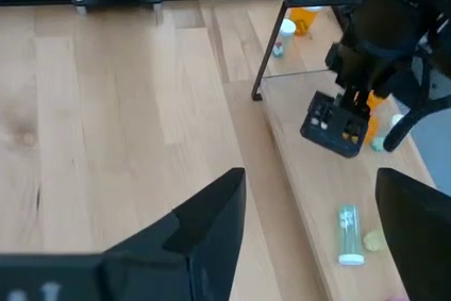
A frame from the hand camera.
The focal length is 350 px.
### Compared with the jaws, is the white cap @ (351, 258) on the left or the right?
right

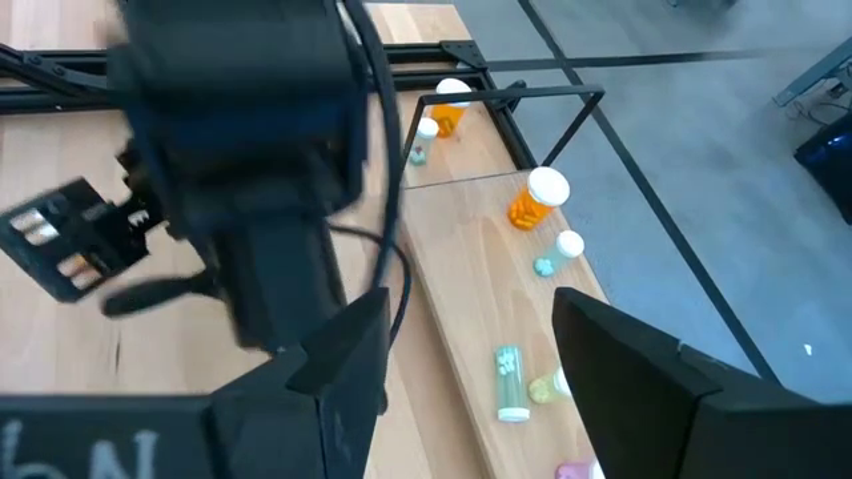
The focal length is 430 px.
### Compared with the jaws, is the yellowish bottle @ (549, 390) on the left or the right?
right

